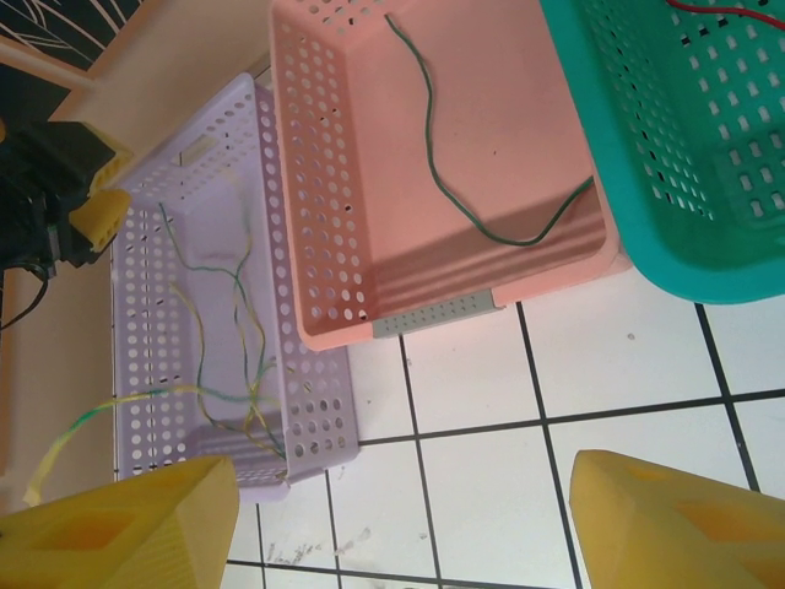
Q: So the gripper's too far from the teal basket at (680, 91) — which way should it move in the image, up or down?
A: up
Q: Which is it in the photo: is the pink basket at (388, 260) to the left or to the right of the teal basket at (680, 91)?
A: left
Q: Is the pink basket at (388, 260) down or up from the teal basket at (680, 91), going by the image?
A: down
